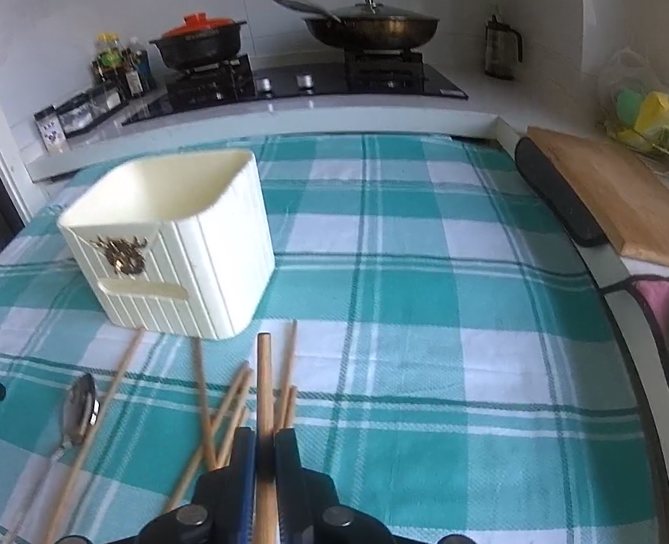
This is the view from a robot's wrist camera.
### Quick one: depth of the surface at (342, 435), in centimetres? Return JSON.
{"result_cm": 25.7}

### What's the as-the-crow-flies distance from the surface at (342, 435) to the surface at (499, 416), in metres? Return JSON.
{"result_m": 0.121}

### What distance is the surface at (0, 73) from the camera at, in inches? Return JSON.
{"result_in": 22.5}

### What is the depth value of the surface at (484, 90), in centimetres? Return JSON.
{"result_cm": 80.5}

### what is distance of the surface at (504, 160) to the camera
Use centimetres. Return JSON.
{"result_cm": 61.0}

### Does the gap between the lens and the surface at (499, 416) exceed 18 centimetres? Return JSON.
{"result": true}

